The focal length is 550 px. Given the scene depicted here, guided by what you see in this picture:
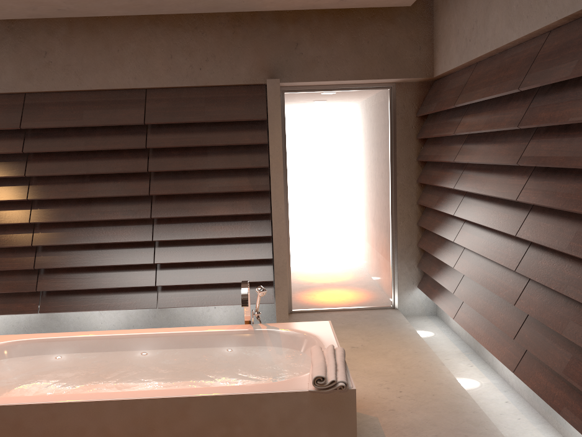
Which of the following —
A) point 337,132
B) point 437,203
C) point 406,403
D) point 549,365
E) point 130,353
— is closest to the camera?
point 549,365

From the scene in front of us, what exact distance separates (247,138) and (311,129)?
0.65 metres

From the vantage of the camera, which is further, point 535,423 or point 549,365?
point 535,423

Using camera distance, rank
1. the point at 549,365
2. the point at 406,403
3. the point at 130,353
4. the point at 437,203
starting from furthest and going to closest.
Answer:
the point at 437,203
the point at 406,403
the point at 130,353
the point at 549,365

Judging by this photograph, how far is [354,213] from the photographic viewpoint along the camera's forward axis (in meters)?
4.90

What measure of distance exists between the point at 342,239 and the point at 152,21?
240 cm

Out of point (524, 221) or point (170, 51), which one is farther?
point (170, 51)

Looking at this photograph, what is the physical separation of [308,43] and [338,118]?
2.30 feet

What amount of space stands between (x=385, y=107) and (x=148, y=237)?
2.30m

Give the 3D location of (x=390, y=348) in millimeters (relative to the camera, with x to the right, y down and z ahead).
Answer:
(724, 946, 4003)

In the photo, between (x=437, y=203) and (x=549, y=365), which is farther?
(x=437, y=203)

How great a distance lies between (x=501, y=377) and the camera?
3606 mm

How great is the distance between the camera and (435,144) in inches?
177

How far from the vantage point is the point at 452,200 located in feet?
13.3

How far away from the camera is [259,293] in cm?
299

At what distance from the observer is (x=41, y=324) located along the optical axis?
15.5ft

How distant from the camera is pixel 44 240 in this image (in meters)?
4.47

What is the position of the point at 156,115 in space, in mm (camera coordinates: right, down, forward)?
(-1077, -823, 4405)

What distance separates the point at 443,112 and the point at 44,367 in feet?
10.9

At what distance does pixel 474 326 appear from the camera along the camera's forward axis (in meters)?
3.65

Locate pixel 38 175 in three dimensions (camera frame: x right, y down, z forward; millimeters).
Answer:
(-2030, -342, 4401)

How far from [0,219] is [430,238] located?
355 centimetres

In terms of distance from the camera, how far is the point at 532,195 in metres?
2.76
